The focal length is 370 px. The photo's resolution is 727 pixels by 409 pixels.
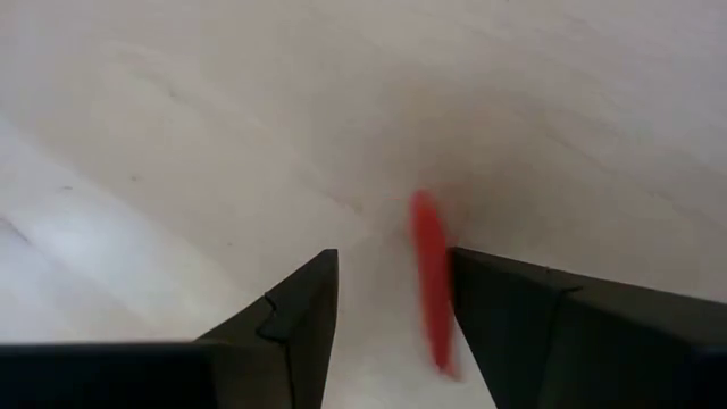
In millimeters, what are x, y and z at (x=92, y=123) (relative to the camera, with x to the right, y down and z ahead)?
(-98, -29, 133)

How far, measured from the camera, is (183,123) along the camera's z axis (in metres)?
0.121

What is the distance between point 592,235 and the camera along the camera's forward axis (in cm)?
9.2

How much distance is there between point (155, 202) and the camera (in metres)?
0.133

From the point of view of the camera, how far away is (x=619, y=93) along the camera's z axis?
0.275 ft

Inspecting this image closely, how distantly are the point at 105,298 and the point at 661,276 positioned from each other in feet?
0.637

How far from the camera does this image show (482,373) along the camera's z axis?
0.283 ft

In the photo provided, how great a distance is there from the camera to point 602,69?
0.084 metres

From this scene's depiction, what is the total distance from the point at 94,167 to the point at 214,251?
5.8 centimetres

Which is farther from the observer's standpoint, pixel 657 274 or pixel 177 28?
pixel 177 28

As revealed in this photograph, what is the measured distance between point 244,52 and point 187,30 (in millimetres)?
21

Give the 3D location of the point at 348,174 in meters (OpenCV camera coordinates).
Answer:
(-0.004, -0.008, 0.108)

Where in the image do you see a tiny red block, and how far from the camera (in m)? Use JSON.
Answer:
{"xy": [429, 283], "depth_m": 0.109}

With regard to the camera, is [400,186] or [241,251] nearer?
[400,186]

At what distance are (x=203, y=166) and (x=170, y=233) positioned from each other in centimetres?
3.1

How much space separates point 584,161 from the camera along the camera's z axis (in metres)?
0.089

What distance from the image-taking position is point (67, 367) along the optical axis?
3.3 cm

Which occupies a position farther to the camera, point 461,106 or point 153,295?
point 153,295
